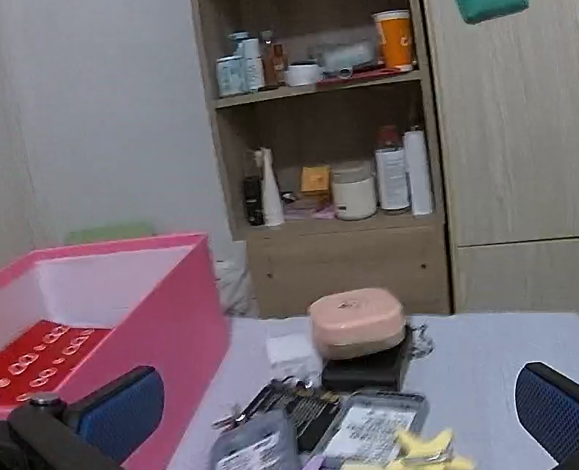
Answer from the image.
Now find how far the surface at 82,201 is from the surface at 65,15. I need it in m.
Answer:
0.62
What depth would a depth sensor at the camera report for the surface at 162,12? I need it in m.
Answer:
1.49
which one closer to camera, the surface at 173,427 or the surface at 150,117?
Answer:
surface at 173,427
